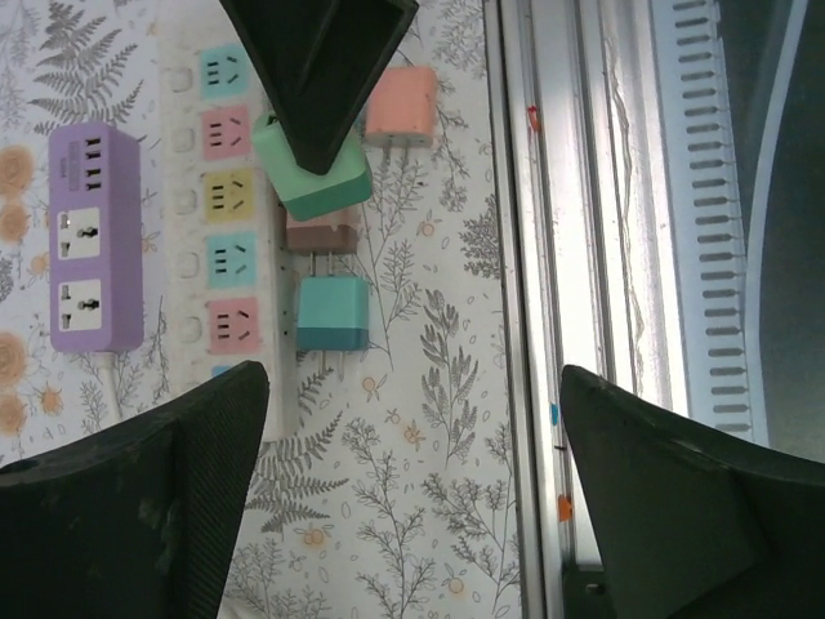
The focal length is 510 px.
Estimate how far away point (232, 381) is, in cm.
12.5
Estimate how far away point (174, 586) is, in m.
0.093
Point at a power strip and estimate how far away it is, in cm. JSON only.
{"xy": [230, 312], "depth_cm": 31.9}
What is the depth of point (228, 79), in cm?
32.8
